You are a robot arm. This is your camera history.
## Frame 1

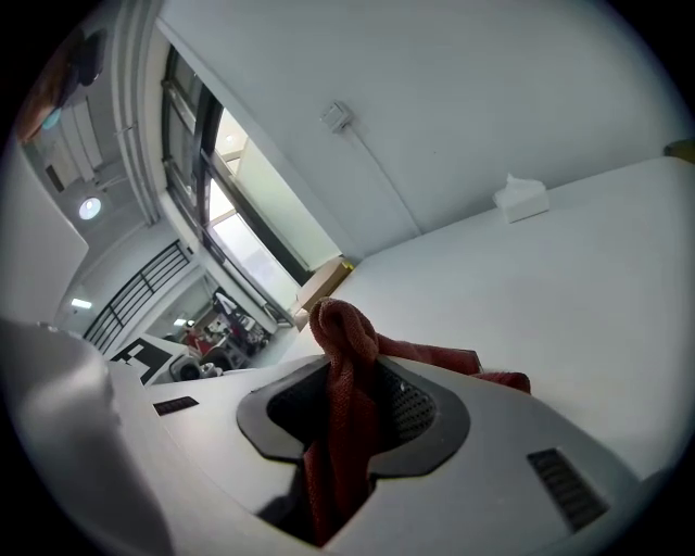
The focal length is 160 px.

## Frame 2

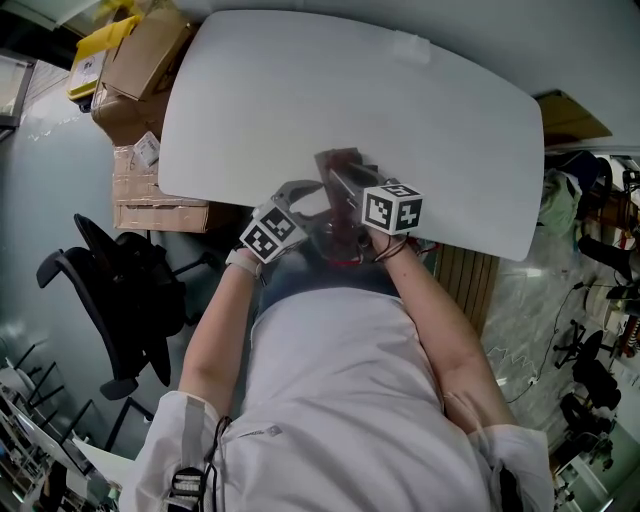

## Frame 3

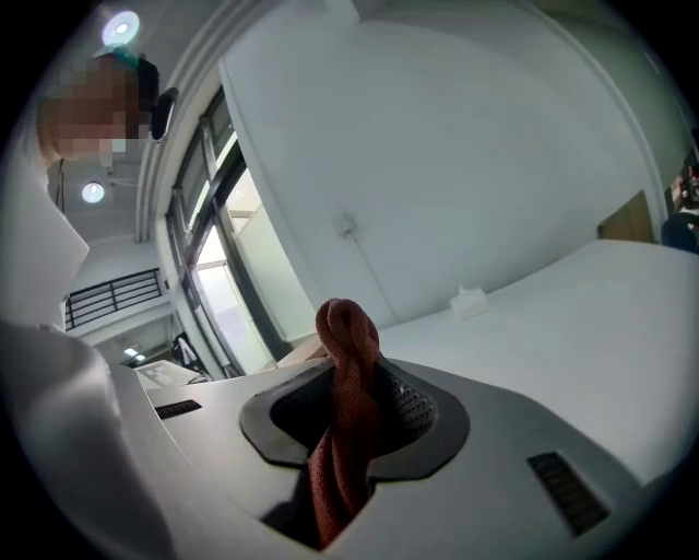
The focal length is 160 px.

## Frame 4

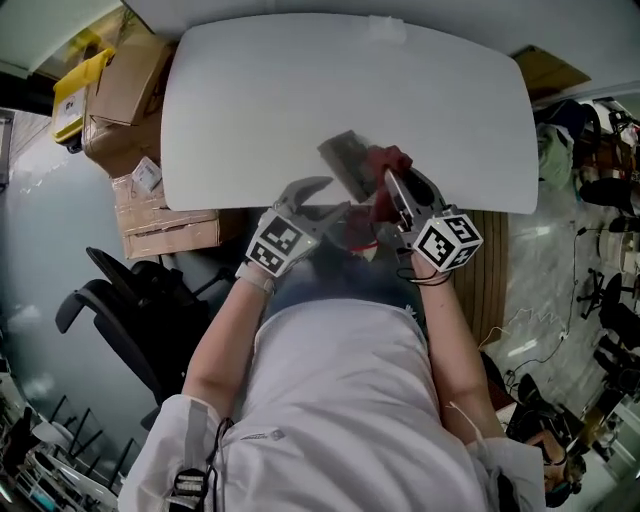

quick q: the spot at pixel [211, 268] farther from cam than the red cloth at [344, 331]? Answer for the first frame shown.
yes
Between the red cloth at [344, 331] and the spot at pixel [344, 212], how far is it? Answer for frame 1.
That's roughly 61.9 cm.
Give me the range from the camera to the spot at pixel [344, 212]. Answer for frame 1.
The depth is 64.3 cm.
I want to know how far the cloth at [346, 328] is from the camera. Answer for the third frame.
I'd say 10.3 cm.
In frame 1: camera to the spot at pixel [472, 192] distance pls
Roughly 39.3 cm.
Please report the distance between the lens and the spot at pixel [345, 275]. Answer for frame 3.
The depth is 75.5 cm.
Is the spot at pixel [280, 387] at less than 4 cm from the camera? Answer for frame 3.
no
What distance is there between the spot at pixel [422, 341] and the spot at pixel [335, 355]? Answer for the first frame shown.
I'd say 16.8 cm.
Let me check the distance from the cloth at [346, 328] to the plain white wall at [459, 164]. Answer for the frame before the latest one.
Close to 69.8 cm.
